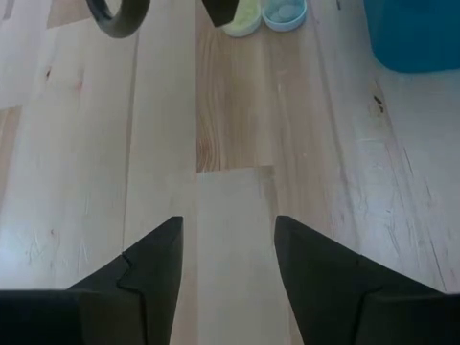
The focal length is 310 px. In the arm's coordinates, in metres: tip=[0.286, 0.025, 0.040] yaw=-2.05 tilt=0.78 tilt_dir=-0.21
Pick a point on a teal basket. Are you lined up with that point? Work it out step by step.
Teal basket: pixel (439, 34)
Where the gripper would land if it went straight down: (249, 251)
Gap right in the image ≈ 0.094 m
Gap up in the image ≈ 0.087 m
Image right, in the arm's axes = (cos(yaw), sin(yaw)) = (cos(-2.05), sin(-2.05)) = (-0.461, -0.887)
Image up, in the arm's axes = (-sin(yaw), cos(yaw)) = (0.887, -0.461)
Move = gap right * image right + gap up * image up = 0.094 * (-0.461, -0.887) + 0.087 * (0.887, -0.461) = (0.034, -0.123) m
Target = tip + move = (0.286, 0.025) + (0.034, -0.123) = (0.320, -0.098) m
Length of the move = sqrt(0.034^2 + (-0.123)^2) = 0.128 m
Lined up (within 0.02 m)? 0.128 >= 0.02, so no
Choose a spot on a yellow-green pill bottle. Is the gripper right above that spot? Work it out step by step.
Yellow-green pill bottle: pixel (242, 17)
Where the gripper would land if it went straight down: (249, 251)
Gap right in the image ≈ 0.005 m (as if seen from straight overhead; perspective puts the point's pixel left of the landing spot)
Gap up in the image ≈ 0.150 m
Image right, in the arm's axes = (cos(yaw), sin(yaw)) = (cos(-2.05), sin(-2.05)) = (-0.461, -0.887)
Image up, in the arm's axes = (-sin(yaw), cos(yaw)) = (0.887, -0.461)
Move = gap right * image right + gap up * image up = 0.005 * (-0.461, -0.887) + 0.150 * (0.887, -0.461) = (0.131, -0.074) m
Target = tip + move = (0.286, 0.025) + (0.131, -0.074) = (0.417, -0.049) m
Length of the move = sqrt(0.131^2 + (-0.074)^2) = 0.150 m
Lined up (within 0.02 m)? 0.150 >= 0.02, so no
